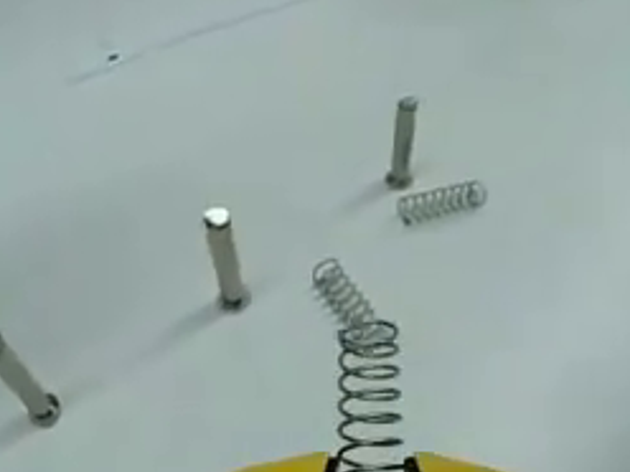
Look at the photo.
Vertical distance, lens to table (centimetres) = 21.5
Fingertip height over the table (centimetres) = 9.4
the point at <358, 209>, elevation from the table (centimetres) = 0.0
